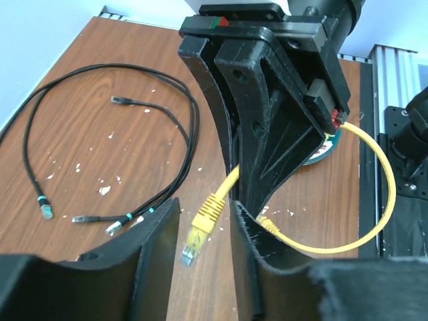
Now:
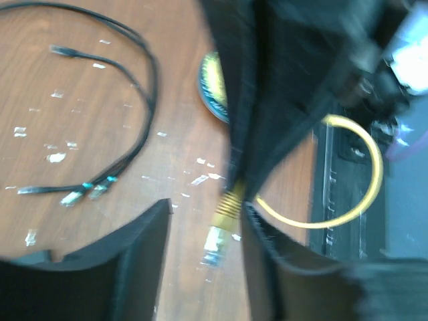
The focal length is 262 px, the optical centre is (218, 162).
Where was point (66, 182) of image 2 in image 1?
[113, 213]
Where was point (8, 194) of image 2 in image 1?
[64, 222]
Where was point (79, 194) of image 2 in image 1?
[122, 224]
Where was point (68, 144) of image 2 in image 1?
[118, 178]
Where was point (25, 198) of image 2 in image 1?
[77, 226]
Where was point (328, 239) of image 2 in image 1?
hidden
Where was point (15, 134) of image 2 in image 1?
[77, 170]
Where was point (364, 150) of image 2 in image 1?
[422, 184]
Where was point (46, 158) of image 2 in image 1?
[98, 190]
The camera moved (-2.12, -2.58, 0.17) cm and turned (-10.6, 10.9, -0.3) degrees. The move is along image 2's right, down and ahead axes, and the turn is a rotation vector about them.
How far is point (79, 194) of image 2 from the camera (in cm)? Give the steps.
In image 1: (122, 224)
Lens distortion: small
With the camera's turn undone = (122, 224) rotated by (10.6, -10.9, 0.3) degrees = (64, 177)
Parallax in y = 177 - 194 = -17 px
Pixels from centre = 177 - 162 = 15 px
Depth = (focal length · move down - pixels from centre · move ahead) / parallax = (262 · (-2.58) - 15 · 0.17) / (-17) = (-675.96 - 2.55) / (-17) = -678.51 / (-17) = 39.9 cm
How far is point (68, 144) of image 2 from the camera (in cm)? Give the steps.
In image 1: (118, 178)
Lens distortion: small
With the camera's turn undone = (118, 178) rotated by (10.6, -10.9, 0.3) degrees = (55, 128)
Parallax in y = 128 - 144 = -16 px
Pixels from centre = 128 - 162 = -34 px
Depth = (focal length · move down - pixels from centre · move ahead) / parallax = (262 · (-2.58) - (-34) · 0.17) / (-16) = (-675.96 - (-5.78)) / (-16) = -670.18 / (-16) = 41.9 cm
